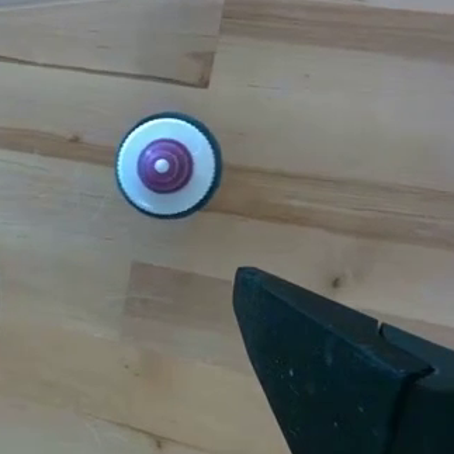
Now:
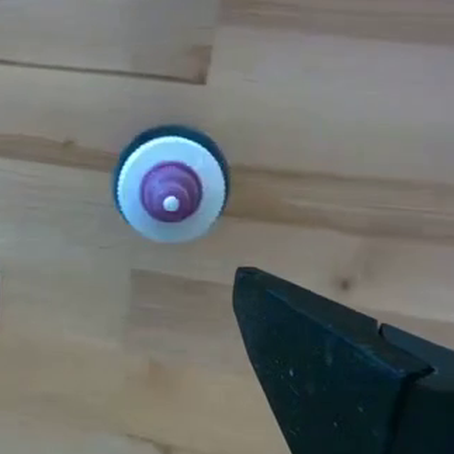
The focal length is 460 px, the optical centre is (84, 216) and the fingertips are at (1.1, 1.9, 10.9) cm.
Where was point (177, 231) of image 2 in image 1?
[168, 203]
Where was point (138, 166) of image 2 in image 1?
[137, 142]
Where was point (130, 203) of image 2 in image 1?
[127, 176]
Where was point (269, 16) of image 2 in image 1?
[271, 27]
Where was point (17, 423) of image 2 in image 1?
[15, 410]
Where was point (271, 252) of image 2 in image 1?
[265, 249]
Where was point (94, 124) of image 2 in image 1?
[102, 121]
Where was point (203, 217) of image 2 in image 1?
[191, 193]
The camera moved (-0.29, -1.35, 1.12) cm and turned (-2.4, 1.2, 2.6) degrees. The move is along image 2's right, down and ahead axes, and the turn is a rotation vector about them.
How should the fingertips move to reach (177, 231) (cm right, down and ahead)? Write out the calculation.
Same point in image 1: (168, 203)
Lens distortion: small
Corrected for the turn = (168, 203) rotated by (2.4, -1.2, -2.6) degrees = (157, 180)
Shift in y = 180 − 231 = -51 px
Pixels from centre = 180 − 216 = -36 px
Depth = (focal length × move down − pixels from centre × move ahead) / shift = (460 × (-1.35) − (-36) × 1.12) / (-51) = (-621 − (-40.32)) / (-51) = -580.68 / (-51) = 11.4 cm
Right of the camera = (x − centre x) × depth / focal length = (177 − 84) × 11.4 / 460 = 2.3 cm
Down from the camera = (y − centre y) × depth / focal length = (231 − 216) × 11.4 / 460 = 0.4 cm
From the fingertips = (right, down, depth) − fingertips = (2.3, 0.4, 11.4) − (1.1, 1.9, 10.9) = (1.2, -1.5, 0.5) cm
Would closing now pinch that exact spot? maybe
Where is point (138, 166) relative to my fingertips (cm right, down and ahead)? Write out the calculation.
Same point in image 1: (137, 142)
Lens distortion: small
Corrected for the turn = (137, 142) rotated by (2.4, -1.2, -2.6) degrees = (124, 120)
Shift in y = 120 − 166 = -46 px
Pixels from centre = 120 − 216 = -96 px
Depth = (focal length × move down − pixels from centre × move ahead) / shift = (460 × (-1.35) − (-96) × 1.12) / (-46) = (-621 − (-107.52)) / (-46) = -513.48 / (-46) = 11.2 cm
Right of the camera = (x − centre x) × depth / focal length = (138 − 84) × 11.2 / 460 = 1.3 cm
Down from the camera = (y − centre y) × depth / focal length = (166 − 216) × 11.2 / 460 = -1.2 cm
From the fingertips = (right, down, depth) − fingertips = (1.3, -1.2, 11.2) − (1.1, 1.9, 10.9) = (0.2, -3.1, 0.3) cm
Would closing now pinch that exact spot? no
